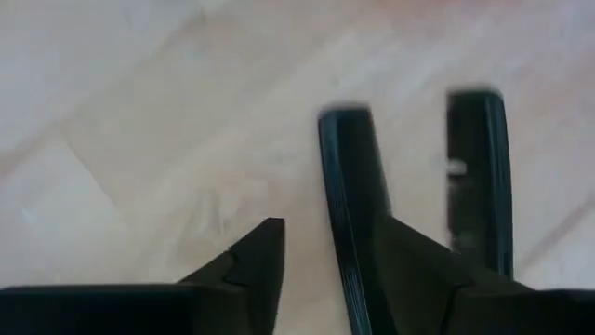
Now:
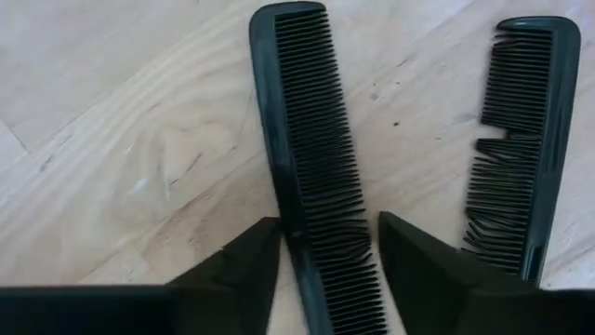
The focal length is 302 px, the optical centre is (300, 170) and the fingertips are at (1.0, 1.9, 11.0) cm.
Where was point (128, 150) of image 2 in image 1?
[195, 201]
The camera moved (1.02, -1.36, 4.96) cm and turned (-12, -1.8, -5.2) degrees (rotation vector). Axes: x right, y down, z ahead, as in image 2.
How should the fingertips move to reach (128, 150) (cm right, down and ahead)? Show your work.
Same point in image 1: (195, 201)
Lens distortion: small
Without the rotation = (195, 201) rotated by (12, 1.8, 5.2) degrees = (206, 128)
Disparity in x = 206 - 128 = 78 px
Pixels from centre = 206 - 300 = -94 px
Depth = (focal length * move right - pixels from centre * move ahead) / disparity = (302 * 1.02 - (-94) * 4.96) / 78 = (308.04 - (-466.24)) / 78 = 774.28 / 78 = 9.9 cm
Right of the camera = (x - centre x) * depth / focal length = (128 - 300) * 9.9 / 302 = -5.6 cm
Down from the camera = (y - centre y) * depth / focal length = (150 - 170) * 9.9 / 302 = -0.7 cm
From the fingertips = (right, down, depth) - fingertips = (-5.6, -0.7, 9.9) - (1.0, 1.9, 11.0) = (-6.6, -2.6, -1.1) cm
Would the fingertips close on that exact spot? no
